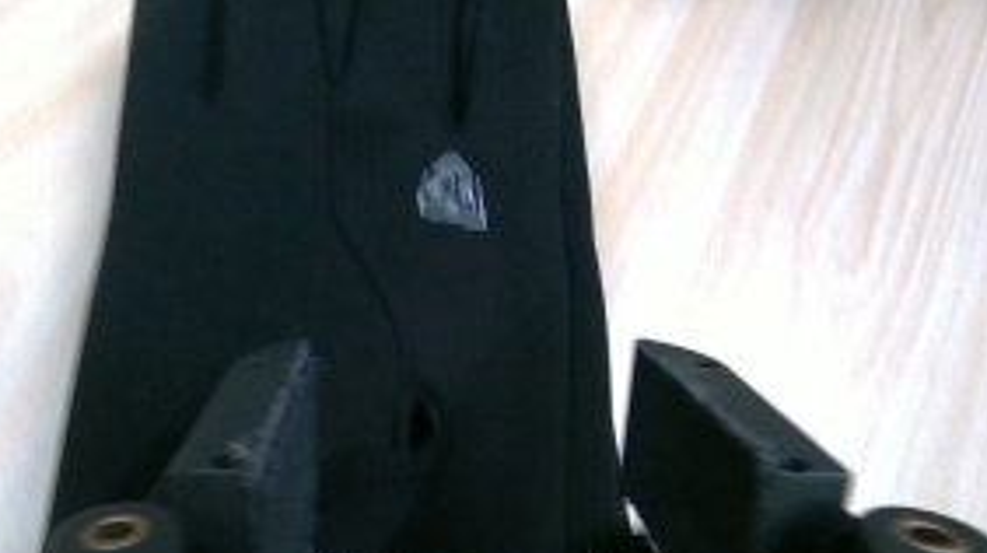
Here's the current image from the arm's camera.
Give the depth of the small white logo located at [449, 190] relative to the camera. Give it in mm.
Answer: 175 mm
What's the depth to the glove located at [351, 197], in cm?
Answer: 17.1 cm
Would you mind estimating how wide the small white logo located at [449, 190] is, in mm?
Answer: 15 mm
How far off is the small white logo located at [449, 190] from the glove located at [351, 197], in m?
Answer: 0.023 m
